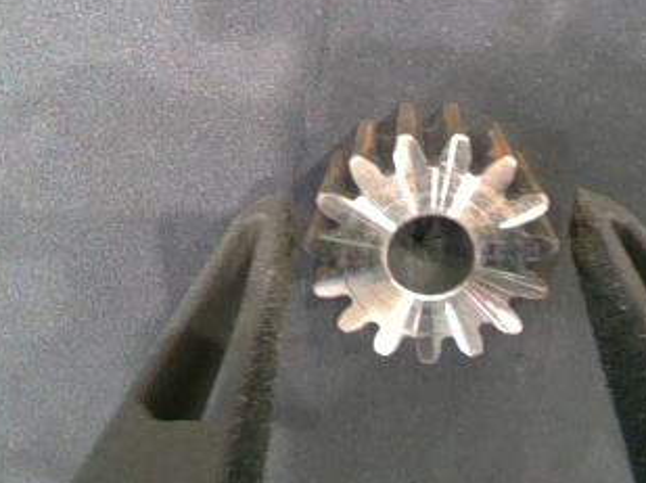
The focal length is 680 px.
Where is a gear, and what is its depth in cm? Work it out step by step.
Location: (429, 239)
Endpoints: (319, 205), (549, 260)
Span in the image = √((549 − 319)² + (260 − 205)²) = 236 px
True span ≈ 3.9 cm
Distance = focal length × true span ÷ span in the image = 680 × 3.9 ÷ 236 = 11.2 cm
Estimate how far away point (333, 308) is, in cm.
14.8
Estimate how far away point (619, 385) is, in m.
0.10
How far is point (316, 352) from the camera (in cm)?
15.3
